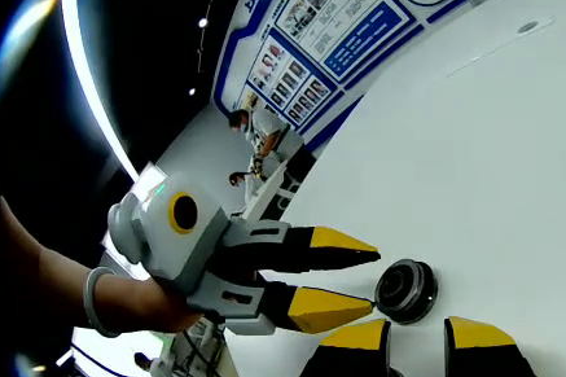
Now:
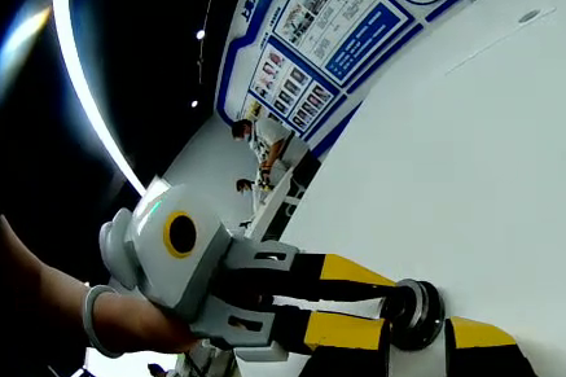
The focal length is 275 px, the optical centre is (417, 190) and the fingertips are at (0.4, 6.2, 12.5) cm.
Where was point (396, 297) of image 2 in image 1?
[397, 275]
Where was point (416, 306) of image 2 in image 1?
[412, 283]
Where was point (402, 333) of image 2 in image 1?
[401, 308]
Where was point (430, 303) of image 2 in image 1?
[425, 280]
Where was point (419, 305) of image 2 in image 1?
[415, 282]
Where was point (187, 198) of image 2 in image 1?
[189, 180]
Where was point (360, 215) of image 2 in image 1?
[359, 205]
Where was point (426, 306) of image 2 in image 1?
[422, 283]
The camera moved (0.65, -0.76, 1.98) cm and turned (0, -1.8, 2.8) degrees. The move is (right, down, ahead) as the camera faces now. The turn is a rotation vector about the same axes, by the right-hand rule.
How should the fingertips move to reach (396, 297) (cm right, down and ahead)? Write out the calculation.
In image 1: (397, 275)
Lens distortion: too large to triangulate
Depth: about 15.2 cm
Right of the camera: about -1.2 cm
Down from the camera: about 6.2 cm
From the fingertips = (right, down, depth) - fingertips = (-1.2, 6.2, 15.2) - (0.4, 6.2, 12.5) = (-1.6, 0.0, 2.7) cm
Would closing now pinch that exact spot? no
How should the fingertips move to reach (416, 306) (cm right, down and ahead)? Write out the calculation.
In image 1: (412, 283)
Lens distortion: too large to triangulate
Depth: about 14.0 cm
Right of the camera: about 0.0 cm
Down from the camera: about 6.3 cm
From the fingertips = (right, down, depth) - fingertips = (0.0, 6.3, 14.0) - (0.4, 6.2, 12.5) = (-0.4, 0.1, 1.5) cm
Would closing now pinch that exact spot? maybe
